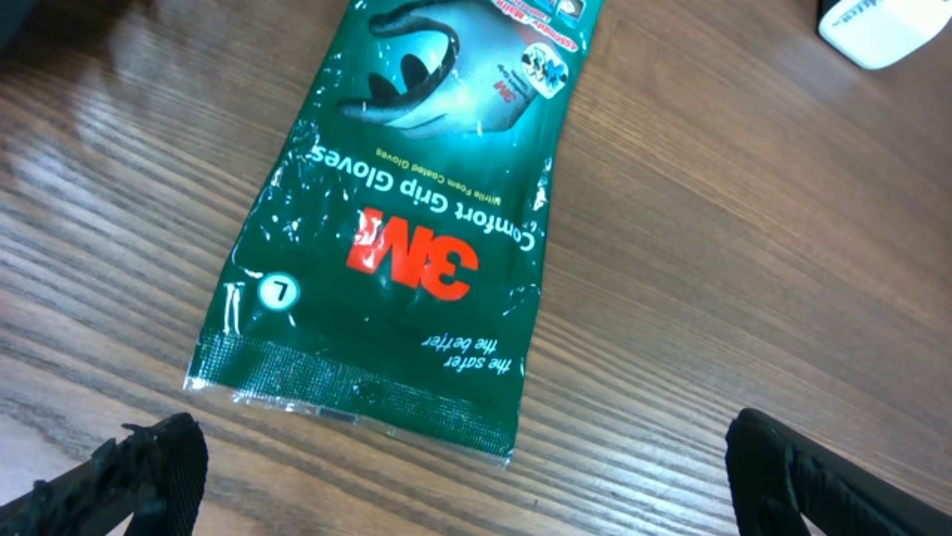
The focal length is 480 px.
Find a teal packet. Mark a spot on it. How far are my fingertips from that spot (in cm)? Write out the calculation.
Where the fingertips would meet: at (471, 440), depth ≈ 9.5 cm
Teal packet: at (375, 305), depth ≈ 21.0 cm
Ahead = object depth - fingertip depth = 21.0 - 9.5 = 11.5 cm
Right of the fingertips ≈ -4.3 cm
Down from the fingertips ≈ -1.8 cm
Straight-line distance = sqrt(ahead^2 + right^2 + down^2) = sqrt(11.5^2 + (-4.3)^2 + (-1.8)^2) = 12.4 cm
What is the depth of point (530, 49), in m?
0.270
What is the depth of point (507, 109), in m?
0.255
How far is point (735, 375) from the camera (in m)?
0.299
